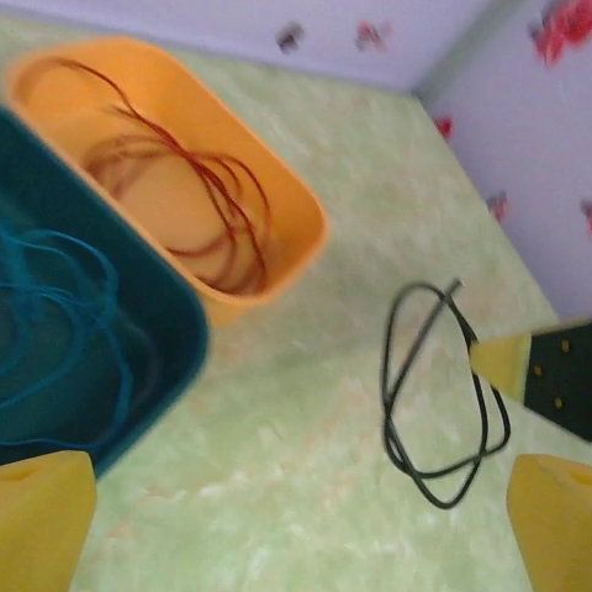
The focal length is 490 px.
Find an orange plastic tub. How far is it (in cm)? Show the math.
Location: (68, 105)
Edge pixels: (64, 46), (288, 285)
Apparent span = sqrt((288 - 64)^2 + (285 - 46)^2) = 328 px
True span ≈ 24.5 cm
Distance from the camera = focal length * true span / apparent span = 490 * 24.5 / 328 = 36.6 cm
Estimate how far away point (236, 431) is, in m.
0.348
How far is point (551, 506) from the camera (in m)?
0.078
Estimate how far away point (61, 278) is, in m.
0.330
